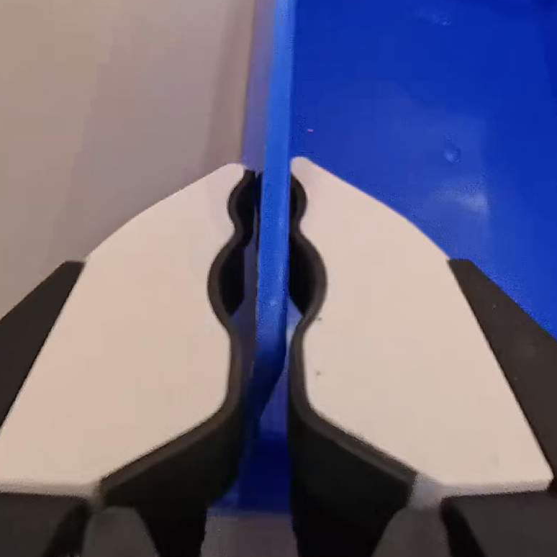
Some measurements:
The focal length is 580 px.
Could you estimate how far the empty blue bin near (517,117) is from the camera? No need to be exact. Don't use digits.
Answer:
two hundred seventy-eight millimetres
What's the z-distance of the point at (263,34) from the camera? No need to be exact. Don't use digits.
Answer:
one hundred fifty-seven millimetres
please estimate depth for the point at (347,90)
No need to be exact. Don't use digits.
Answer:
two hundred fifty-five millimetres
